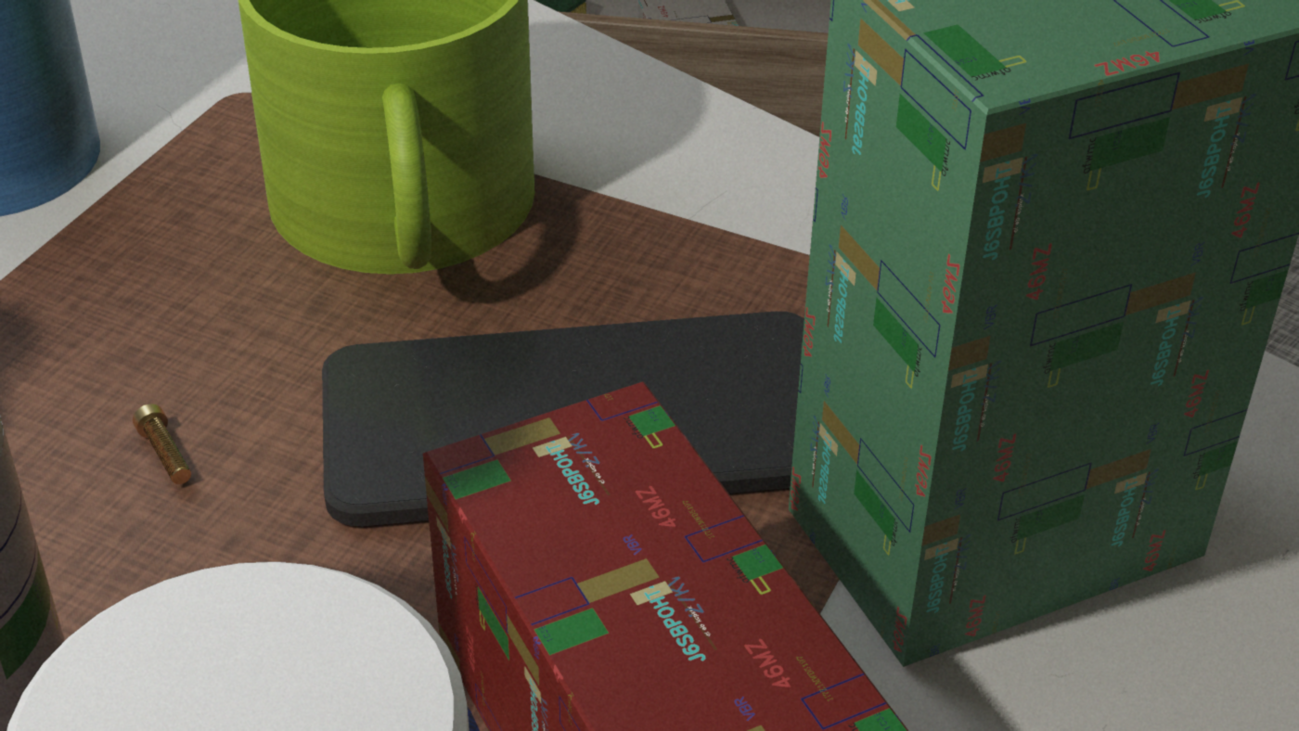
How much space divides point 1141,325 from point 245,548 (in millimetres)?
247

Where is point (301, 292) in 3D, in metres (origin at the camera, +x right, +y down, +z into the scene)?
(-0.112, -0.023, 0.606)

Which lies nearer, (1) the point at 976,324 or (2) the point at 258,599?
(2) the point at 258,599

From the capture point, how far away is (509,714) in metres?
0.447

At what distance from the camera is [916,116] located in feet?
1.332

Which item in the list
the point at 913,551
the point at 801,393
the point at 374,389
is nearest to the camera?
the point at 913,551

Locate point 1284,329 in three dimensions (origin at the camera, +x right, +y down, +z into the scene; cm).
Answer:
(59.1, -3.3, 176.0)

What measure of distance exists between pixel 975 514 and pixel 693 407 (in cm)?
11.6

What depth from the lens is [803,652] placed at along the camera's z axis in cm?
40.4

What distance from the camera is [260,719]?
0.959 feet

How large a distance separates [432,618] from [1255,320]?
224mm

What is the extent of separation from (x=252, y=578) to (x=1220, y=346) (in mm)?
258

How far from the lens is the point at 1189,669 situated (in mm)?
492

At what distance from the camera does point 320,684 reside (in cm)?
29.8

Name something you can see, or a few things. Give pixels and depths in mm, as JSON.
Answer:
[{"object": "phone", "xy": [546, 370], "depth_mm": 566}, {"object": "mug", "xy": [399, 102], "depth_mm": 557}]

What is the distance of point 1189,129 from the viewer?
409 millimetres

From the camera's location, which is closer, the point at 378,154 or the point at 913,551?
the point at 913,551

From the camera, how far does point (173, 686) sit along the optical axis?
0.297m
